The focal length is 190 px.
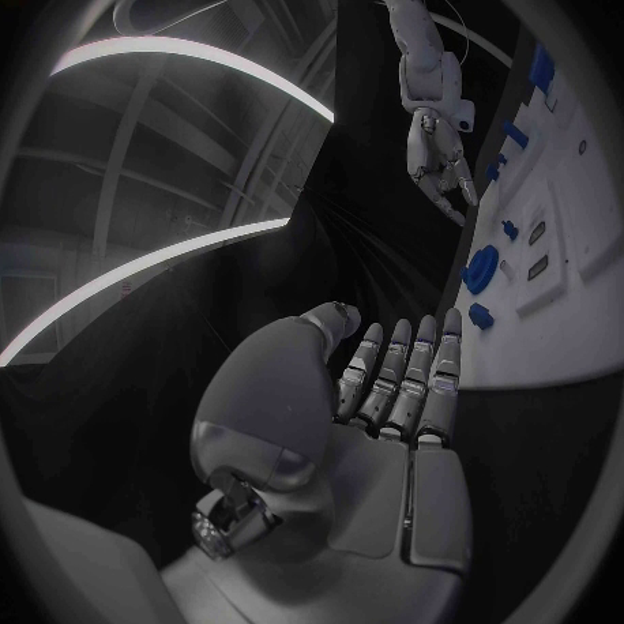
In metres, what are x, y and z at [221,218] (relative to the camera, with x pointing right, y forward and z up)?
(-1.272, 2.331, 1.056)

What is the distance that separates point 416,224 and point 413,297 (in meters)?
0.45

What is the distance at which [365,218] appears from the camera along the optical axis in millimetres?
1361

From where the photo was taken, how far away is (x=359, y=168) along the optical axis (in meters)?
1.35

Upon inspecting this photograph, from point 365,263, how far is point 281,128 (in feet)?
7.26

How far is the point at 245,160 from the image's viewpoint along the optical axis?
84.15 inches

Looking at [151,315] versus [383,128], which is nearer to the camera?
[151,315]

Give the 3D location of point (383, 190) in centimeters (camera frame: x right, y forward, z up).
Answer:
(56.1, 129.1, 76.8)

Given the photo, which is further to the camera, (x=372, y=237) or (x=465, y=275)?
(x=372, y=237)

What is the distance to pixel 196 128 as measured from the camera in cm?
141.8

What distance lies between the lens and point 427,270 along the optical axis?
1206mm

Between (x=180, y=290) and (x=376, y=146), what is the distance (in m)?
1.62

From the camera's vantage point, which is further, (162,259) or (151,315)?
(162,259)

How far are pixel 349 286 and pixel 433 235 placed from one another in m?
0.72

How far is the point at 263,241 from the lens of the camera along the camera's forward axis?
130.7cm

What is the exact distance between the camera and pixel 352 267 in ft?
4.34

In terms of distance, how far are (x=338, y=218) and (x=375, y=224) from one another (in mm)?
295

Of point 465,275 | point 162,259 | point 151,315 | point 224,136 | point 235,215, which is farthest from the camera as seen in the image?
point 235,215

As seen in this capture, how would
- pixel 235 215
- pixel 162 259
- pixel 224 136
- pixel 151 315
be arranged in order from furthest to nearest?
pixel 235 215, pixel 224 136, pixel 162 259, pixel 151 315

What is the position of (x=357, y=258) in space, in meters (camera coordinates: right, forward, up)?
(0.336, 1.333, 0.318)

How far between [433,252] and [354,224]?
2.064ft

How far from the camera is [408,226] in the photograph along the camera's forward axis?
124.2cm

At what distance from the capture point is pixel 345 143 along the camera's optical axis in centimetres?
137.2
